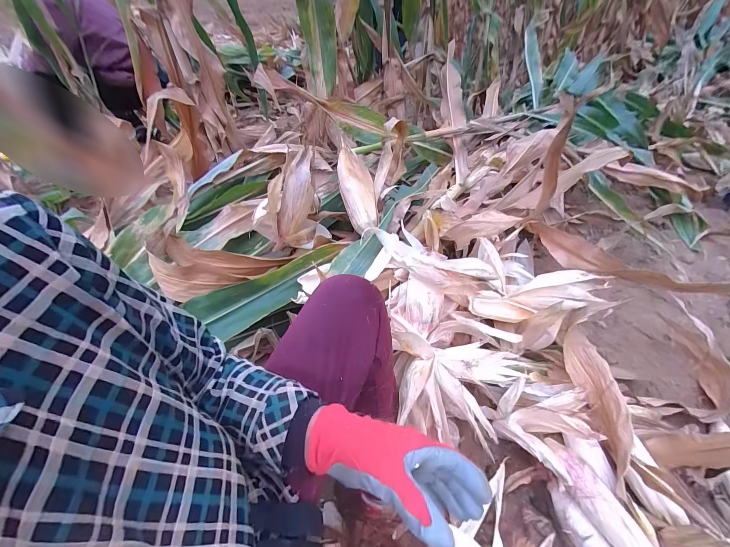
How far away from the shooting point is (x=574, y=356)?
698 mm

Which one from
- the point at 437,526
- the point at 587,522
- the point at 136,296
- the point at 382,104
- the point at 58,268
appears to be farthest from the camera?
the point at 382,104

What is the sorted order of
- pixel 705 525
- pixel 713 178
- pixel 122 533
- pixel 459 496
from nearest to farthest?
pixel 122 533
pixel 459 496
pixel 705 525
pixel 713 178

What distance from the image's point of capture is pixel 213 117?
3.511 feet

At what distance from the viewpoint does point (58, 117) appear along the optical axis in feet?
5.642

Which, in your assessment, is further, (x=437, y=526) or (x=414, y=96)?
(x=414, y=96)

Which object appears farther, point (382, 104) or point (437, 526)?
point (382, 104)

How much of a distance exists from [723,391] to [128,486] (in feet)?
3.900

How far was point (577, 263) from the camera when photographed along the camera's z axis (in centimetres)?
82.6

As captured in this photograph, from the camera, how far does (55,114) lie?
67.44 inches

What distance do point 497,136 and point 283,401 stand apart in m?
1.236

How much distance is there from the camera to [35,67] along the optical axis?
1.865 metres

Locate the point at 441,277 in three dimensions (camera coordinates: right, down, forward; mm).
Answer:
(150, 8, 603)

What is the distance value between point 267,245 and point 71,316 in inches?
25.53

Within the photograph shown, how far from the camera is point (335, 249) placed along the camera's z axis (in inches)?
29.69

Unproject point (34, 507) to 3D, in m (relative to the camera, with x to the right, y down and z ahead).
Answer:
(-0.163, 0.115, 0.152)

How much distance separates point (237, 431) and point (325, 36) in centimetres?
144.4

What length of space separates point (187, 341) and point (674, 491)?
762 mm

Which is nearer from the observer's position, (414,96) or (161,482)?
(161,482)

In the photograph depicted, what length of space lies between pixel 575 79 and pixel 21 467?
7.474 feet

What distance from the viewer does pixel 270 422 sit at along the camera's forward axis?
0.308 m

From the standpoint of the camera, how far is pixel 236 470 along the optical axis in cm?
27.6

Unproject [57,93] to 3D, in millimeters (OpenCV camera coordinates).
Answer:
(-1727, -1013, 1735)
